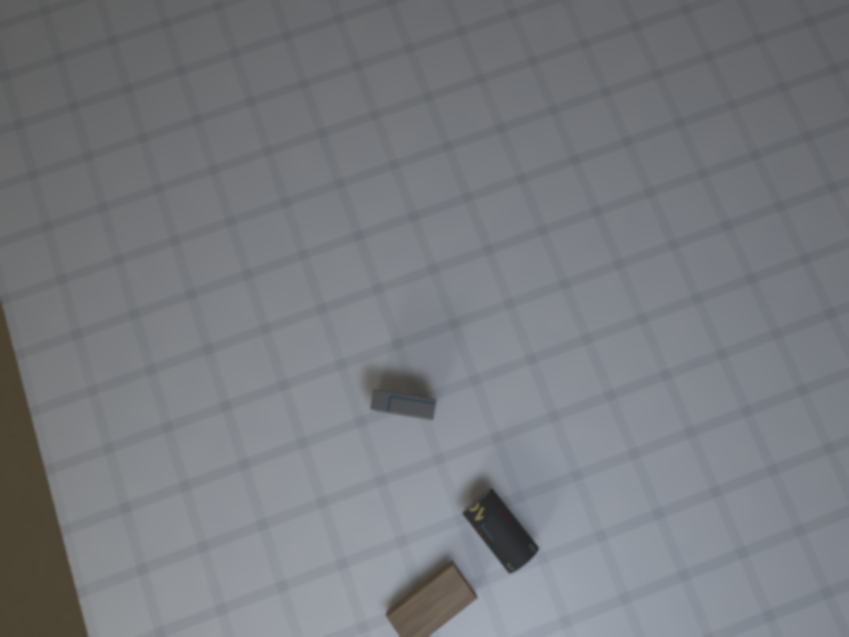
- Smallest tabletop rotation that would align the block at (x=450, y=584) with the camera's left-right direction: 36°
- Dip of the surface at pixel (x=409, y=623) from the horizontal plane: 0°
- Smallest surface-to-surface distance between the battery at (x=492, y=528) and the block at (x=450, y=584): 1.2 in
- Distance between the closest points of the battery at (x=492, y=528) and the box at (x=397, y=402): 2.9 in
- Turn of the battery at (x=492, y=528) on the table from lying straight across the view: 52°
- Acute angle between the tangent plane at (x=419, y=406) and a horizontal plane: 0°
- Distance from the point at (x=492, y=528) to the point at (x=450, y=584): 2.3 in
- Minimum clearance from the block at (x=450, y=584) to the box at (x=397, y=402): 4.6 in
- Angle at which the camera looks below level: 80°
